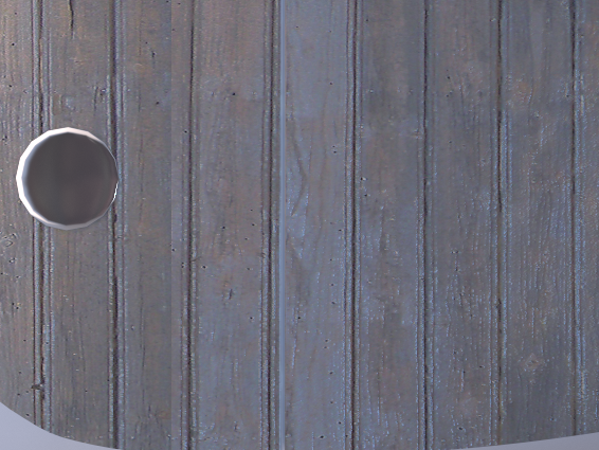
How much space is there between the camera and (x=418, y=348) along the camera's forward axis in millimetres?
1134

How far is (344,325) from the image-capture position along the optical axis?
1134 mm

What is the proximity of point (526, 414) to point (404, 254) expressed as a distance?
0.24m

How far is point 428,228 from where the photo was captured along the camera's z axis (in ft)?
3.72

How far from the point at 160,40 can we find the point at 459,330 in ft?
1.65

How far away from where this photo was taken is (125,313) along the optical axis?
1131 mm

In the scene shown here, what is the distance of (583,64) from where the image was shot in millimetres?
1128

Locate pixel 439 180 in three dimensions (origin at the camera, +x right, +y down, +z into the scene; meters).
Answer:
(0.17, -0.05, 1.13)

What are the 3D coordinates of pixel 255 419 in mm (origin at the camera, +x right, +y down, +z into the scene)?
(-53, 234, 1135)

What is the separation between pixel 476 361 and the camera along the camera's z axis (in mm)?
1136

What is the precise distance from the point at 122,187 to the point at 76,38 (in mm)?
188

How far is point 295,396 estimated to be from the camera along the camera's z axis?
1.13m

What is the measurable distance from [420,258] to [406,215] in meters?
0.05

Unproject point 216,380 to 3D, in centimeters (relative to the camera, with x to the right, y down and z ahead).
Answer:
(-10, 19, 113)

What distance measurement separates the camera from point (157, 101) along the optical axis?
44.3 inches

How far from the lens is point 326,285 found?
3.71ft

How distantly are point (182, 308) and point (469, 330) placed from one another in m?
0.35

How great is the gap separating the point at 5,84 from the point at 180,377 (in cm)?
41
